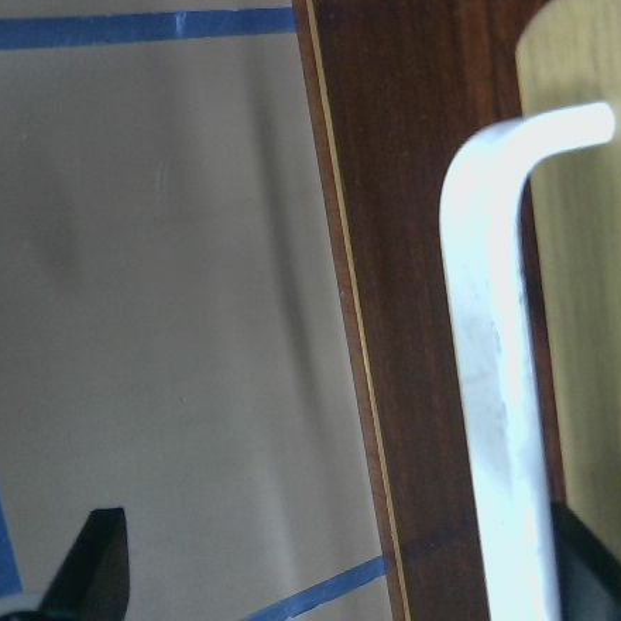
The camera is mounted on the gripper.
Estimate the straight-line distance from the gripper tips to the drawer at [408, 297]. (in centimeters)
10.0

Must the jaws be moved left so they line up with the brass-yellow plate at [606, 309]?
no

